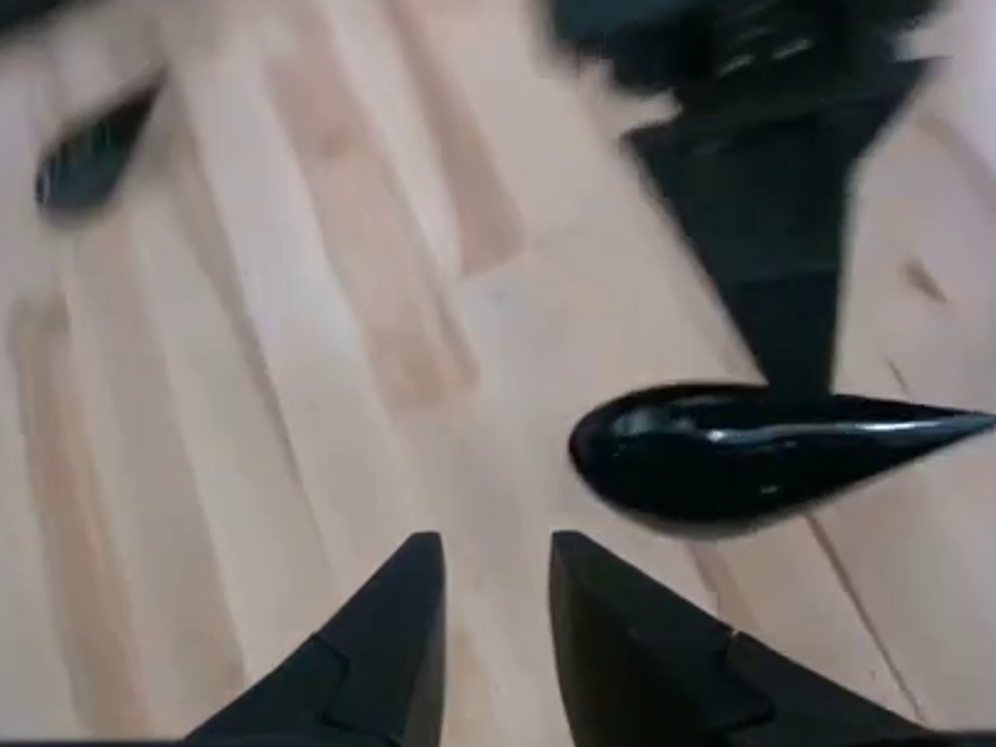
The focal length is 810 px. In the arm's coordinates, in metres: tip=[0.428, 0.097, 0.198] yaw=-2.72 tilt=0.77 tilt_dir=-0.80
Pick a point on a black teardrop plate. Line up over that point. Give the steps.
Black teardrop plate: pixel (706, 457)
Where the gripper would land: (641, 675)
Error right in the image ≈ 0.027 m
Error up in the image ≈ 0.039 m
Image right, in the arm's axes = (cos(yaw), sin(yaw)) = (cos(-2.72), sin(-2.72)) = (-0.912, -0.409)
Image up, in the arm's axes = (-sin(yaw), cos(yaw)) = (0.409, -0.912)
Move = error right · image right + error up · image up = 0.027 · (-0.912, -0.409) + 0.039 · (0.409, -0.912) = (-0.009, -0.047) m
New position = tip + move = (0.428, 0.097) + (-0.009, -0.047) = (0.419, 0.050) m
Length of the move = √((-0.009)² + (-0.047)²) = 0.048 m
Lined up already (within 0.02 m)? 0.048 ≥ 0.02, so no
